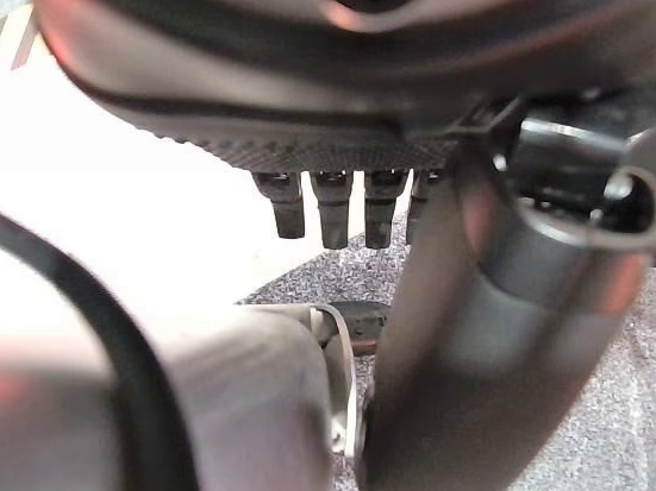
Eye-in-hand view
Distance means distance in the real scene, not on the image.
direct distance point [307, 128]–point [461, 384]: 5.0 centimeters
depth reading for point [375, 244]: 18.6 centimeters
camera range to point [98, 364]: 7.5 centimeters
